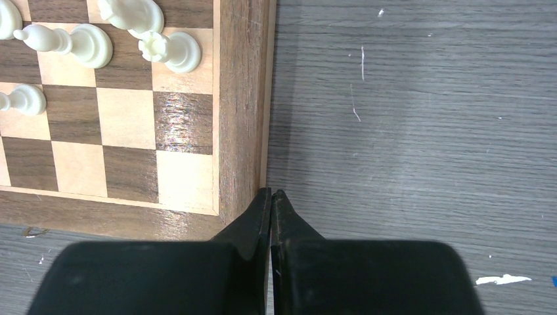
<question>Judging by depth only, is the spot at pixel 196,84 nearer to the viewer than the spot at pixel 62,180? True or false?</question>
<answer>true</answer>
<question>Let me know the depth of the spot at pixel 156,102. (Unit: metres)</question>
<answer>0.144 metres</answer>
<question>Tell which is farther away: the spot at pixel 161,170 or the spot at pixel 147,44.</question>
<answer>the spot at pixel 161,170</answer>
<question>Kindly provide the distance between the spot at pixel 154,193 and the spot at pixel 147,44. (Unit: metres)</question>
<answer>0.077 metres</answer>
